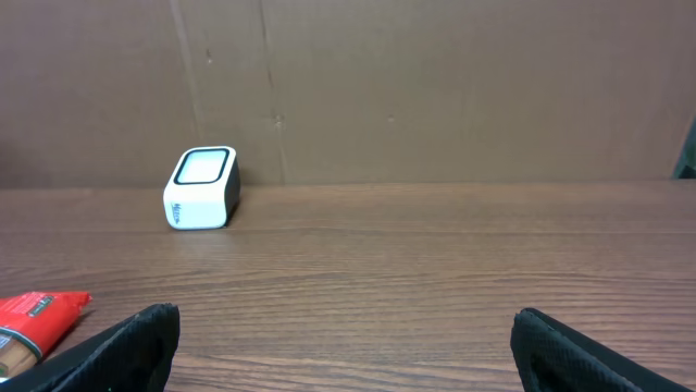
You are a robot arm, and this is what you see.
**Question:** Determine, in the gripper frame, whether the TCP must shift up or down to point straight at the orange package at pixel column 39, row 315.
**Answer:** Go down.

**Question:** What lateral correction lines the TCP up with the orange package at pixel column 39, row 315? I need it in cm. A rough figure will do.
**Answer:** It comes to 28 cm to the left.

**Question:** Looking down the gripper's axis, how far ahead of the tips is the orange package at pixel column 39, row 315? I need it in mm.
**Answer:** About 173 mm.

